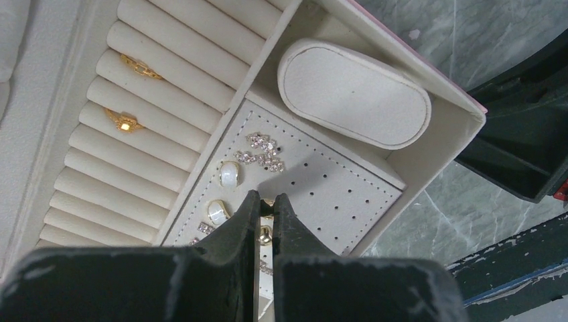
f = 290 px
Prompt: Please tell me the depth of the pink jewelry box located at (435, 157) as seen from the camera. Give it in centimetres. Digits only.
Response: 14.6

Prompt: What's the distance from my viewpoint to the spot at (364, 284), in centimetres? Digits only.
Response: 3.2

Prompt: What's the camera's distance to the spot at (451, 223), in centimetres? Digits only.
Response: 26.8

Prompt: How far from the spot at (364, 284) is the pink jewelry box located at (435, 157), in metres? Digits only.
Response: 0.134

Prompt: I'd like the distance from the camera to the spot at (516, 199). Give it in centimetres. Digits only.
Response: 25.9

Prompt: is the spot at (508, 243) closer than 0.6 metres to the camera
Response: Yes

